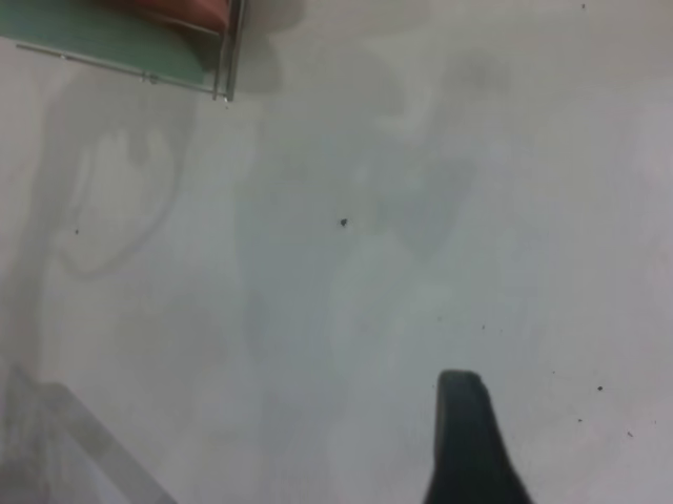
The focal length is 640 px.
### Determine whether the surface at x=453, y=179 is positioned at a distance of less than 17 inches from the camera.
yes

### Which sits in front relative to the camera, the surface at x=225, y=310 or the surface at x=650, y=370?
the surface at x=650, y=370

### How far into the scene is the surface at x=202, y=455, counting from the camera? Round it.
17 inches

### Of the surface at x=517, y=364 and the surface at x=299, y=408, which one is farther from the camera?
the surface at x=299, y=408

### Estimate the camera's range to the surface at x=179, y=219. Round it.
18 inches

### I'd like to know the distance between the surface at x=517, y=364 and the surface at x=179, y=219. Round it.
10 inches

